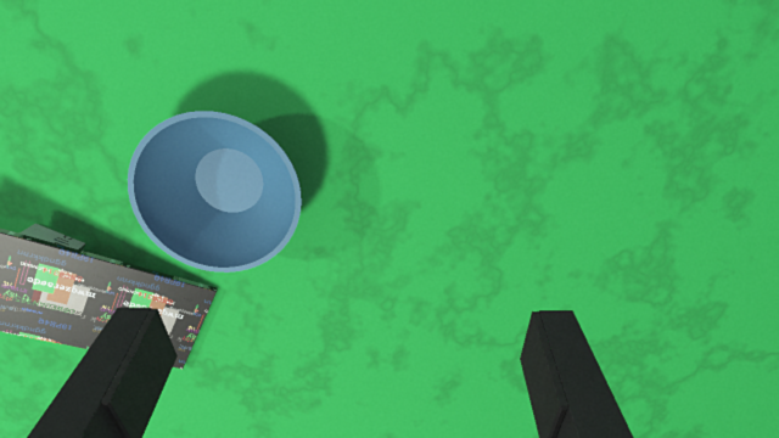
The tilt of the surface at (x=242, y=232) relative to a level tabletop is 47 deg.
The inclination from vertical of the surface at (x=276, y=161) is 37 deg.
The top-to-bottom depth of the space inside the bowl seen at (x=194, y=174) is 32 millimeters.
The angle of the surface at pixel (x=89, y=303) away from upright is 78 deg.
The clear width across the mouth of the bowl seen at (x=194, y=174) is 99 millimeters.
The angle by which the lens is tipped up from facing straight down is 22 deg.
